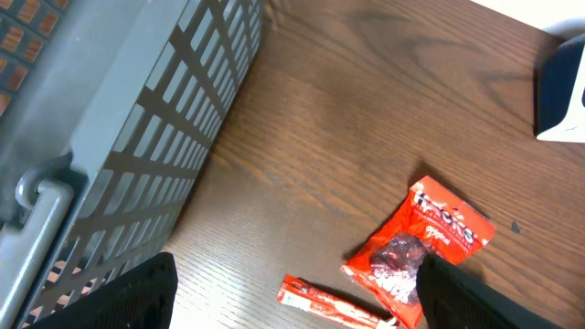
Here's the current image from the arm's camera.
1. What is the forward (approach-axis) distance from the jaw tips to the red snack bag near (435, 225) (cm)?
approximately 21.1 cm
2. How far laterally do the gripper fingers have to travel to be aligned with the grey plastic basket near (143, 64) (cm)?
left 6.1 cm
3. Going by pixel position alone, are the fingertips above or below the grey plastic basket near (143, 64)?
below
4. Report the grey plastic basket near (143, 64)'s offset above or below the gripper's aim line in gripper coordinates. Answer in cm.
up 5.6 cm
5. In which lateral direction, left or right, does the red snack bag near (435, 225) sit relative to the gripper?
right
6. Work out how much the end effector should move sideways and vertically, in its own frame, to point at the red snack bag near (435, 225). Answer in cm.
right 16.6 cm / down 14.5 cm
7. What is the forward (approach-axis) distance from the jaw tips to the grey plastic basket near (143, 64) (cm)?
approximately 5.6 cm
